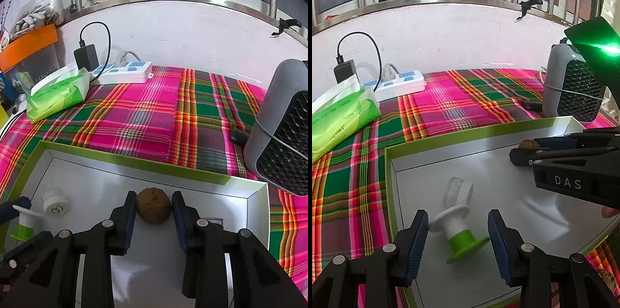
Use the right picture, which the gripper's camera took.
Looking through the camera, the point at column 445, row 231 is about 10.5 centimeters away.
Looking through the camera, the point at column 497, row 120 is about 24.6 centimeters away.
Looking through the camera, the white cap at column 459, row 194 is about 12.7 centimeters away.
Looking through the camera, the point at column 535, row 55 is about 48.1 centimeters away.
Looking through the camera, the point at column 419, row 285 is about 9.6 centimeters away.
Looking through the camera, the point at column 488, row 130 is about 17.8 centimeters away.
